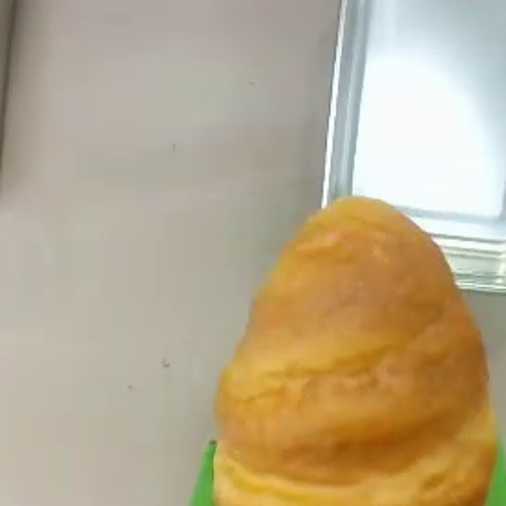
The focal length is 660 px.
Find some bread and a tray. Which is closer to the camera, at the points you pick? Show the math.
Bread: pixel (358, 444), depth ≈ 9.7 cm
Tray: pixel (479, 6), depth ≈ 31.0 cm
Compare the depths: 9.7 < 31.0
Closer: bread
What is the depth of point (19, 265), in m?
0.34
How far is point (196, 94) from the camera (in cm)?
31.7
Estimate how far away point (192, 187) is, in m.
0.33
